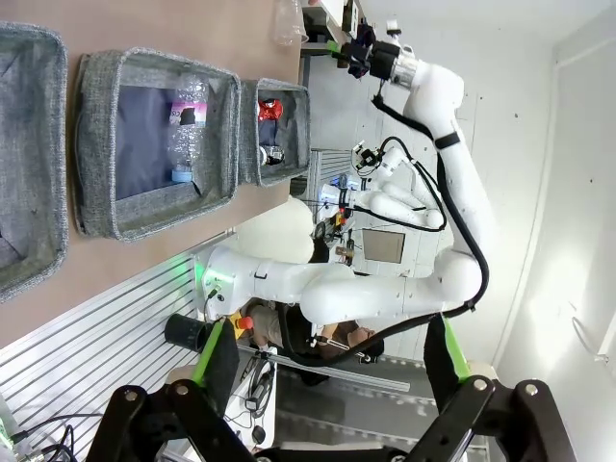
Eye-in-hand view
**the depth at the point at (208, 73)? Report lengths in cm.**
46.9 centimetres

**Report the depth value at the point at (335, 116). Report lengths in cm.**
351.6 centimetres

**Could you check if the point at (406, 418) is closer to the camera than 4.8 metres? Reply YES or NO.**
YES

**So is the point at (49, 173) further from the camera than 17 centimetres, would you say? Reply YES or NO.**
YES

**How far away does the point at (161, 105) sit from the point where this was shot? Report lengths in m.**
0.463 metres

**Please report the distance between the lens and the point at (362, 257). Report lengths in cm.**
328.5 centimetres

